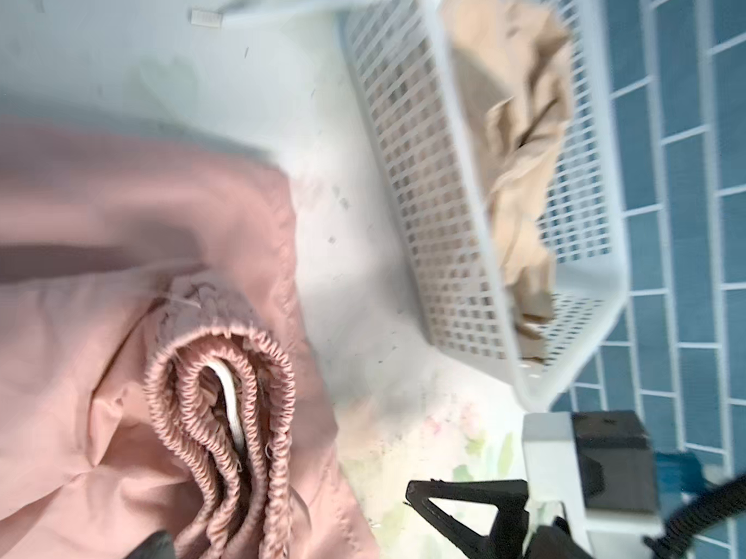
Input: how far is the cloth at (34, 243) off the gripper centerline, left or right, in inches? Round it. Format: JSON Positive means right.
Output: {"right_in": -5}
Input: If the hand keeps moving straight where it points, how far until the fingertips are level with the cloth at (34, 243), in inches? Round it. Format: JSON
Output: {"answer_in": 4}
